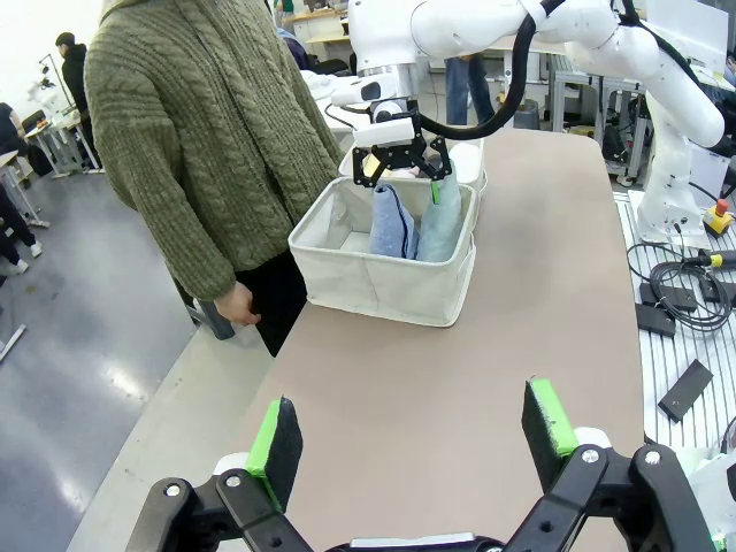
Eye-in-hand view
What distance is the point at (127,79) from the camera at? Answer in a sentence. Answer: I'd say 50.1 cm.
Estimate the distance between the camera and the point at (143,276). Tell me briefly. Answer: Somewhere near 240.1 cm.
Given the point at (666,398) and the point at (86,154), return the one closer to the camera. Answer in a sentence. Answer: I'd say the point at (666,398).
